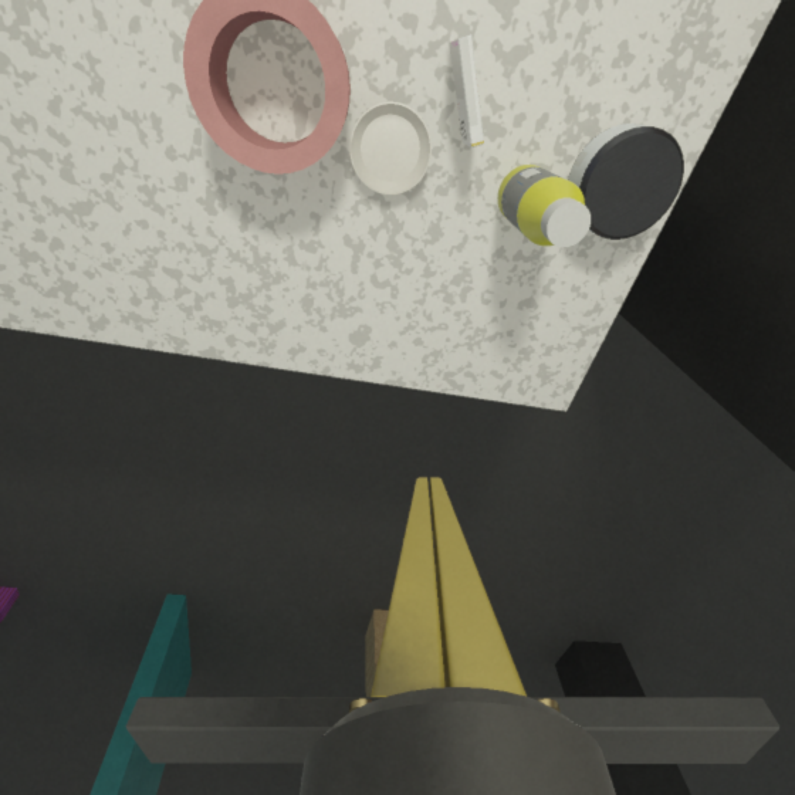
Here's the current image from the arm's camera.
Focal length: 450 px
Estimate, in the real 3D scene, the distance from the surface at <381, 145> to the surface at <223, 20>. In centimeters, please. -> 13.1
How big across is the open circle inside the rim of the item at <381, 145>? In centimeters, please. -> 6.3
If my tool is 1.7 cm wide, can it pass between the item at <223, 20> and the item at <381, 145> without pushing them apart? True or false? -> False
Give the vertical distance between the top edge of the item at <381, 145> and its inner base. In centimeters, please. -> 0.8
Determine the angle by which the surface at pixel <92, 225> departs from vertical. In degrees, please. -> 90
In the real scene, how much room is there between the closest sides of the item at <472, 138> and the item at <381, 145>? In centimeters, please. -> 2.6
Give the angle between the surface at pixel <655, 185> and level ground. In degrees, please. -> 0
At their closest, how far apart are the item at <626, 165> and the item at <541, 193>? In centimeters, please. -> 1.2
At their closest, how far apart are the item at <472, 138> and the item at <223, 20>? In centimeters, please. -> 7.6
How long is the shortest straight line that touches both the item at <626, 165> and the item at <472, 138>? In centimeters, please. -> 8.7
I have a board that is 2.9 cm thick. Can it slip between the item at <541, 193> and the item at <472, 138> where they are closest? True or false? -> True
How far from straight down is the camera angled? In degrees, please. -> 35
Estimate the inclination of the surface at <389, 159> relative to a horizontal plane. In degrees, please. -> 0
